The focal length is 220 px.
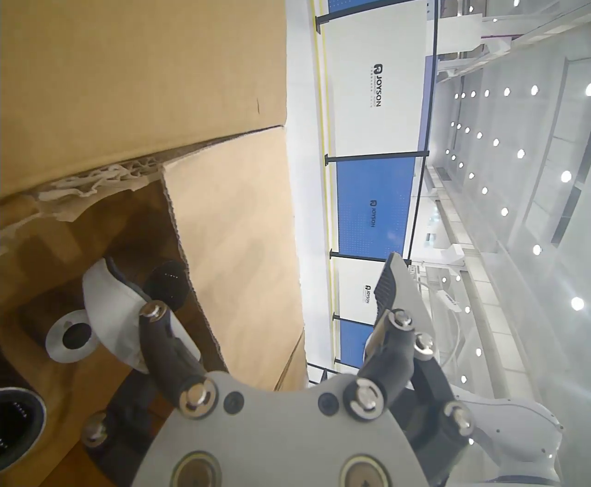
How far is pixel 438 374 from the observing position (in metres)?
0.074

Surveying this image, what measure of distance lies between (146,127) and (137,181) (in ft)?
0.060

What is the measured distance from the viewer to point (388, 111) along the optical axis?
2.195 m

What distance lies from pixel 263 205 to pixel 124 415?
0.396 ft

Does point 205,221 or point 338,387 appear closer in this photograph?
point 338,387

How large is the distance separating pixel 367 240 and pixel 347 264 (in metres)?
0.569

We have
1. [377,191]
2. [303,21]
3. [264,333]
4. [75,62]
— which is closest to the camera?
[75,62]

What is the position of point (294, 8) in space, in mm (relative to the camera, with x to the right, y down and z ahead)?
(107, -2019, 1726)

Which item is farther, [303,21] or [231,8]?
[303,21]

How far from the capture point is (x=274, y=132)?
0.472 feet

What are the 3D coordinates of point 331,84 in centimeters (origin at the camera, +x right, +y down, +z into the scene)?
(53.3, -175.7, 230.7)

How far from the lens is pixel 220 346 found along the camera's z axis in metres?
0.127

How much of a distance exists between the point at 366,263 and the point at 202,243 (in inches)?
138.12

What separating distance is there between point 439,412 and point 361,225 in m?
3.161

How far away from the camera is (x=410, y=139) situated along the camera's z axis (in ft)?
7.336

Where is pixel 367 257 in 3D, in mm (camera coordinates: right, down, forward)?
(1270, 148, 3289)

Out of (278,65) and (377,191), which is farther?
(377,191)

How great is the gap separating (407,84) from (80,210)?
9.154ft

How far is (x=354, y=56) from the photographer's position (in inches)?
82.50

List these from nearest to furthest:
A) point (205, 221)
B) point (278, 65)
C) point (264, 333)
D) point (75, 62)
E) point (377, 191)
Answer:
1. point (75, 62)
2. point (205, 221)
3. point (278, 65)
4. point (264, 333)
5. point (377, 191)

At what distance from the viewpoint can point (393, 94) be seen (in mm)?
2102

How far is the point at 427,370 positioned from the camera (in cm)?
7.6

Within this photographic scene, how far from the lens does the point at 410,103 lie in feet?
6.823
